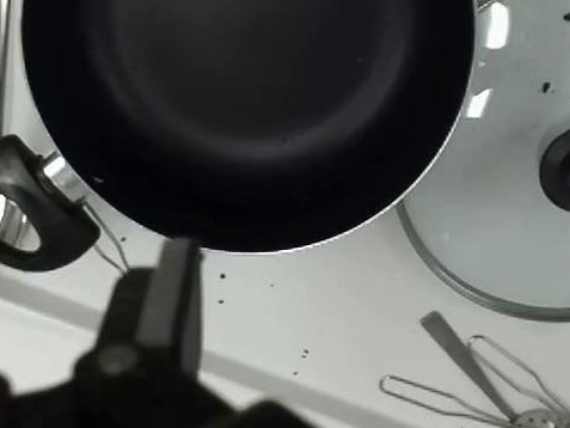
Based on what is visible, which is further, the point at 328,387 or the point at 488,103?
the point at 328,387

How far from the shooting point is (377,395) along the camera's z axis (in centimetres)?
68.2

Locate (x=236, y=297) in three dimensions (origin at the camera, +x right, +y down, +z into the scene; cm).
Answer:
(-3.7, 6.1, 65.3)

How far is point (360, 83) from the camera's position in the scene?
0.59m

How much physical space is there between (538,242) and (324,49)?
20.7 cm

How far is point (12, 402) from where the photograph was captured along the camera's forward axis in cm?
11.0

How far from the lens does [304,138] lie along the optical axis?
1.989ft

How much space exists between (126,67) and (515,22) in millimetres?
260

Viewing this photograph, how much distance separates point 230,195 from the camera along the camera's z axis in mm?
603

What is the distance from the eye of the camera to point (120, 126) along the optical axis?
1.924ft

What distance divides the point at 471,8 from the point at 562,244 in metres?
0.22

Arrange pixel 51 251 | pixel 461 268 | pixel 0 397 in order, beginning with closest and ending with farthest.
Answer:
pixel 0 397, pixel 51 251, pixel 461 268

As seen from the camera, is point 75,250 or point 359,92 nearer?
point 75,250

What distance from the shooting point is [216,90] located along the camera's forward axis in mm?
597

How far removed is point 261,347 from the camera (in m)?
0.67

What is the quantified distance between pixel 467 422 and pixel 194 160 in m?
0.30

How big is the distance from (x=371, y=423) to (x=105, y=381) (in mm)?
601

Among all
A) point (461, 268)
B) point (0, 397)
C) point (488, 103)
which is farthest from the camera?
point (461, 268)

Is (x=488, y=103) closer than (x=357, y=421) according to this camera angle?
Yes

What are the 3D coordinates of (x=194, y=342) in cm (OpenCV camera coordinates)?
(-1.5, 2.1, 14.3)

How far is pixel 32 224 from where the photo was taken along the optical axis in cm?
50.7

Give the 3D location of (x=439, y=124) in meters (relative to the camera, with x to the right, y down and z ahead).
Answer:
(0.091, -0.053, 0.521)

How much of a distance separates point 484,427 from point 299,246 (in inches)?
10.07
